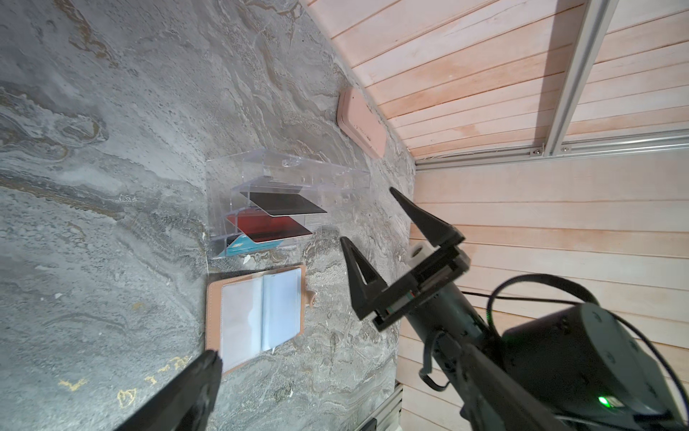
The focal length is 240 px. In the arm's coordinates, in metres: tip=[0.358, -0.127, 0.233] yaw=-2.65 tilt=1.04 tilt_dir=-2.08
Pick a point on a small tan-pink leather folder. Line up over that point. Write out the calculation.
Small tan-pink leather folder: at (257, 316)
Where the gripper would land: (141, 283)
Gap right in the image ≈ 0.117 m
Gap up in the image ≈ -0.061 m
Image right, in the arm's axes = (cos(yaw), sin(yaw)) = (cos(-2.65), sin(-2.65)) = (-0.882, -0.472)
Image up, in the arm's axes = (-sin(yaw), cos(yaw)) = (0.472, -0.882)
Move = gap right * image right + gap up * image up = 0.117 * (-0.882, -0.472) + (-0.061) * (0.472, -0.882) = (-0.132, -0.001) m
New position = tip + move = (0.358, -0.127) + (-0.132, -0.001) = (0.226, -0.128) m
Length of the move = sqrt((-0.132)^2 + (-0.001)^2) = 0.132 m
Lined up to begin with (within 0.02 m)? 0.132 >= 0.02, so no
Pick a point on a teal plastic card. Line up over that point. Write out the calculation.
Teal plastic card: at (238, 248)
Where the gripper would land: (141, 283)
Gap right in the image ≈ 0.089 m
Gap up in the image ≈ 0.023 m
Image right, in the arm's axes = (cos(yaw), sin(yaw)) = (cos(-2.65), sin(-2.65)) = (-0.882, -0.472)
Image up, in the arm's axes = (-sin(yaw), cos(yaw)) = (0.472, -0.882)
Move = gap right * image right + gap up * image up = 0.089 * (-0.882, -0.472) + 0.023 * (0.472, -0.882) = (-0.068, -0.062) m
New position = tip + move = (0.358, -0.127) + (-0.068, -0.062) = (0.290, -0.189) m
Length of the move = sqrt((-0.068)^2 + (-0.062)^2) = 0.092 m
Lined up to begin with (within 0.02 m)? 0.092 >= 0.02, so no
